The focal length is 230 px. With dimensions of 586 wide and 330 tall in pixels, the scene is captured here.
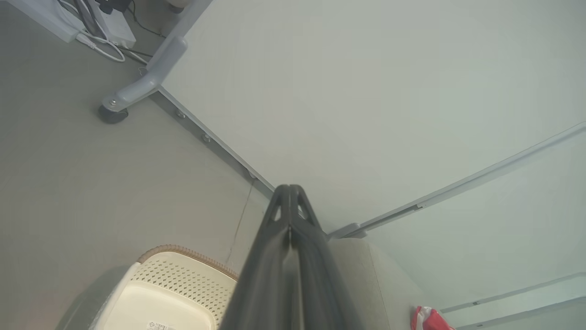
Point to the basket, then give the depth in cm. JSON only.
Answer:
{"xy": [179, 288], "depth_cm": 43.6}

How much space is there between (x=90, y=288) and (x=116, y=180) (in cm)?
22.0

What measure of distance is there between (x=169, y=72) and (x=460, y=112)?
84.2 cm

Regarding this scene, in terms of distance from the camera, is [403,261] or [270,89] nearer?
[270,89]

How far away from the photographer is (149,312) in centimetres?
40.8

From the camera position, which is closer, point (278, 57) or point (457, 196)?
point (278, 57)

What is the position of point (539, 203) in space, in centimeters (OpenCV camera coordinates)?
(98.6, 17.8, 84.4)

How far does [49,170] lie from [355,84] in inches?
27.60

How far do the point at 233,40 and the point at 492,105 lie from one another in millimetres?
739

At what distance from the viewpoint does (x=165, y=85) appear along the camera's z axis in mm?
650

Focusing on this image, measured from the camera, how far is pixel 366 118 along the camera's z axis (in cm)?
68.0

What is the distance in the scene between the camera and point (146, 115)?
2.121 ft

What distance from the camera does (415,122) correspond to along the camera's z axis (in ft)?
2.215

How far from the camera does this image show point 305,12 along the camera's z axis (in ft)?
1.705

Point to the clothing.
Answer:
(427, 319)

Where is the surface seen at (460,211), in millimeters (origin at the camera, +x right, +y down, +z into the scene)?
(688, 215, 900)

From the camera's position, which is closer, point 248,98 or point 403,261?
point 248,98

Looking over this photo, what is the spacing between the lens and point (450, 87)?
1.979 feet

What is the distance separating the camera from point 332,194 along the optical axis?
0.884 meters
